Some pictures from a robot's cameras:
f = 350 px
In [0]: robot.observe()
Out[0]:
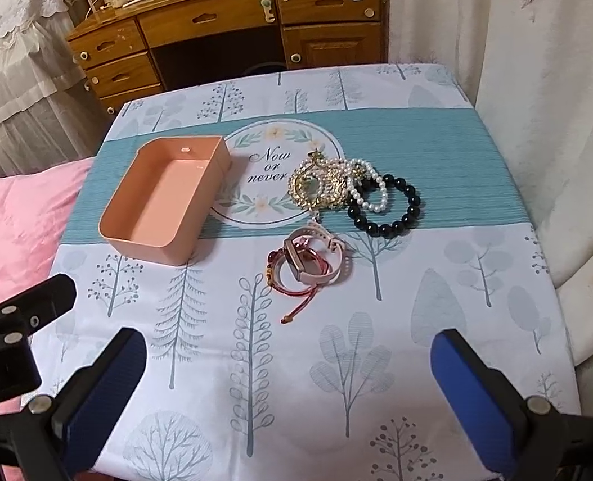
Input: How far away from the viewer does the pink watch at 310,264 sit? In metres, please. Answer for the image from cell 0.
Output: ~0.377 meters.
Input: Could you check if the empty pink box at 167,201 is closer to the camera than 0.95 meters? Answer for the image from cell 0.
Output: Yes.
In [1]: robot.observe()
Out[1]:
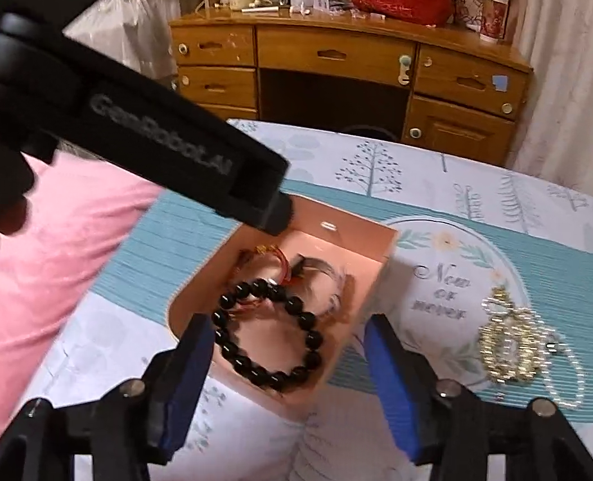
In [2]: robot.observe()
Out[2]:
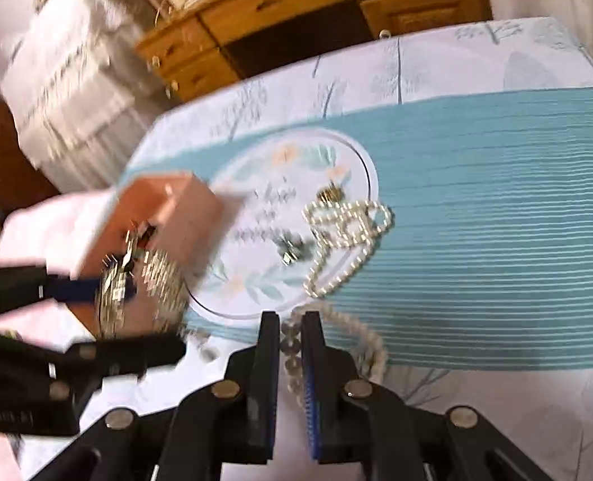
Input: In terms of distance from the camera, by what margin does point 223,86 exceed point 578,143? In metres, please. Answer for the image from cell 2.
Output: ~0.992 meters.
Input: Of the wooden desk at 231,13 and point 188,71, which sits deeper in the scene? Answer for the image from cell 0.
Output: Point 188,71.
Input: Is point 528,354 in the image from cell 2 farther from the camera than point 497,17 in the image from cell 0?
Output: No.
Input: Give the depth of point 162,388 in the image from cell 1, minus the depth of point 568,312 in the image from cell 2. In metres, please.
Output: -0.067 meters.
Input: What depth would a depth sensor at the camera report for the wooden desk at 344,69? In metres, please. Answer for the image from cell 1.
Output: ~0.941 meters.
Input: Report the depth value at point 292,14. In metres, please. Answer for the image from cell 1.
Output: ~0.923 meters.
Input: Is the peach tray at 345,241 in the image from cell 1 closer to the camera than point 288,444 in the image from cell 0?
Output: No.
